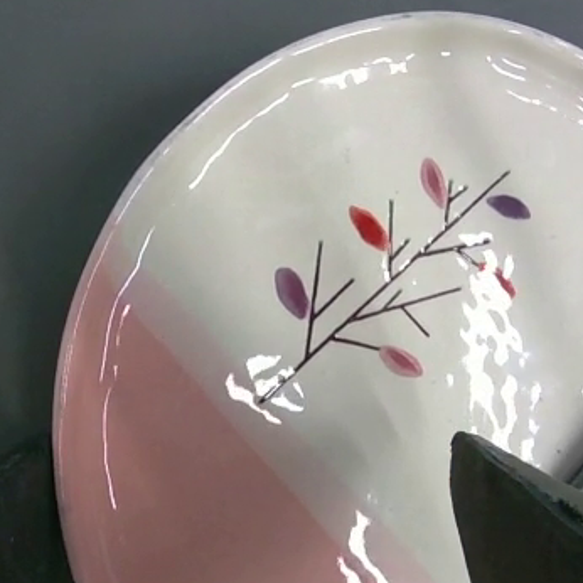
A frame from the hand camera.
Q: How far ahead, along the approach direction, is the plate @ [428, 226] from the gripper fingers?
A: 5.8 centimetres along the approach axis.
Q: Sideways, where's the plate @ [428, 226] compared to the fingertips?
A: 4.5 centimetres right or so.
